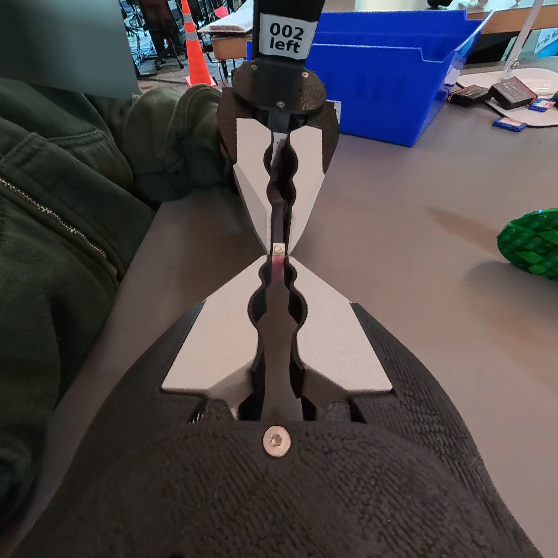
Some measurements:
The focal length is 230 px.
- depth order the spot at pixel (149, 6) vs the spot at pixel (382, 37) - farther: the spot at pixel (149, 6)
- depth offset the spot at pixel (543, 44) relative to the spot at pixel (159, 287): 184.9 cm
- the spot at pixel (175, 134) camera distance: 25.8 cm
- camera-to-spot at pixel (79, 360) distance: 18.1 cm
